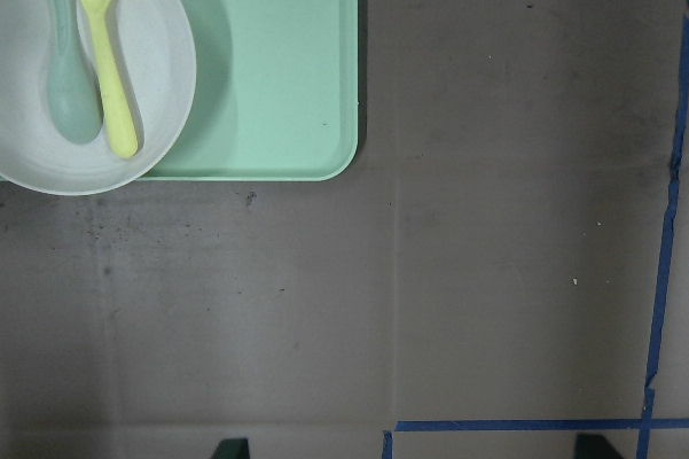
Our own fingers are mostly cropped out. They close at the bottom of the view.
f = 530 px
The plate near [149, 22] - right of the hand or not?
No.

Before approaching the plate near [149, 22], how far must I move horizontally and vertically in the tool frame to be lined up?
Shift 18.3 cm to the left and 21.3 cm up.

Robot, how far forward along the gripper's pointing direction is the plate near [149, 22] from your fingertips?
27.0 cm or so.

